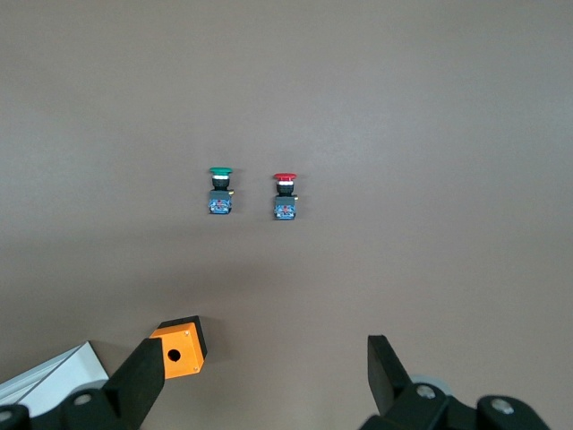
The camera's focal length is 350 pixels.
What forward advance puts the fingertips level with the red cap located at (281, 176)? 0.437 meters
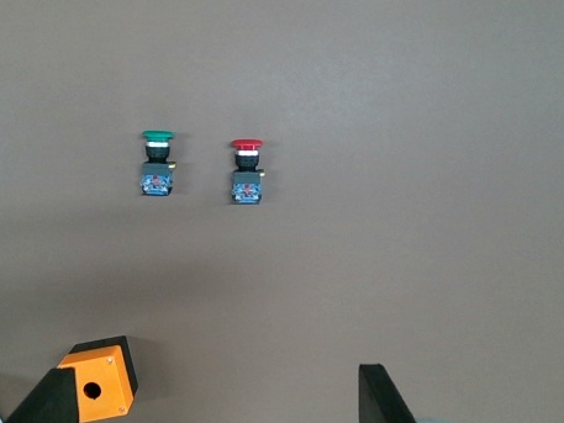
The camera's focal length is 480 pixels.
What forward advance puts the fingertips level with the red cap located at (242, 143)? 0.433 meters
